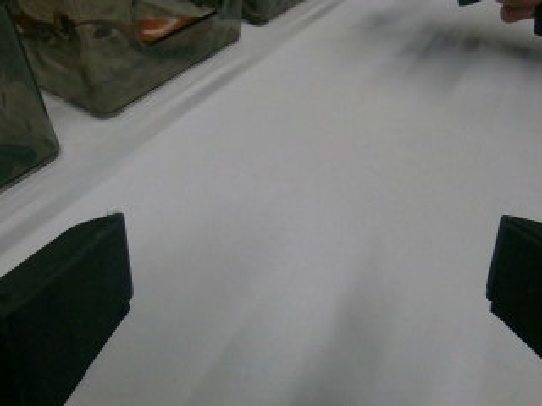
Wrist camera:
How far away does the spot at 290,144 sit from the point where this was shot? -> Maybe 220 mm.
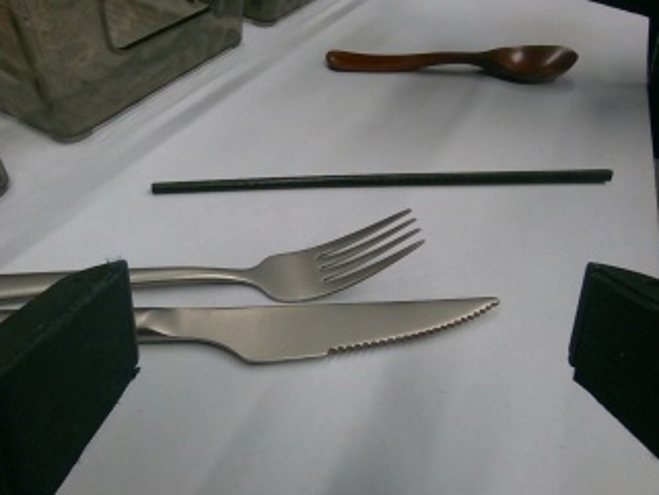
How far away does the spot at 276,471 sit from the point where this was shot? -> Maybe 126 mm.
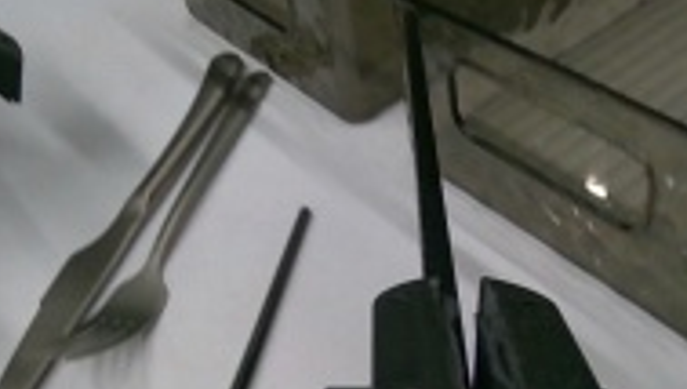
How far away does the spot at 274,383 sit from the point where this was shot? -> Maybe 256 mm.
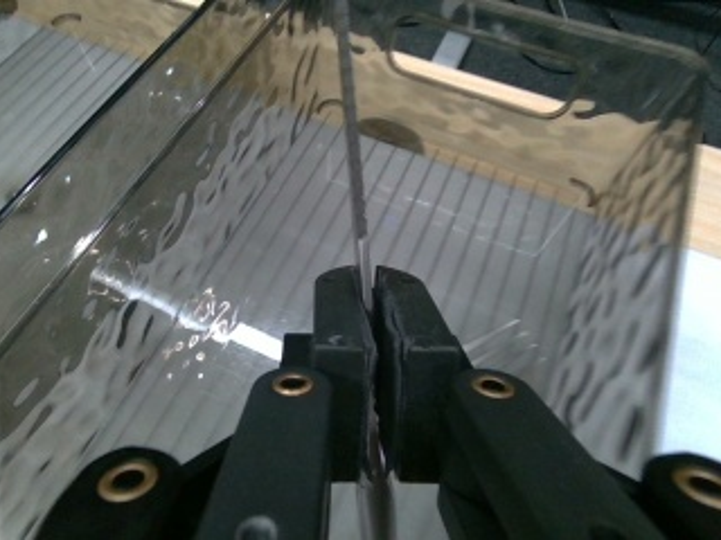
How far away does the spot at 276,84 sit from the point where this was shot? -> Maybe 207 mm.
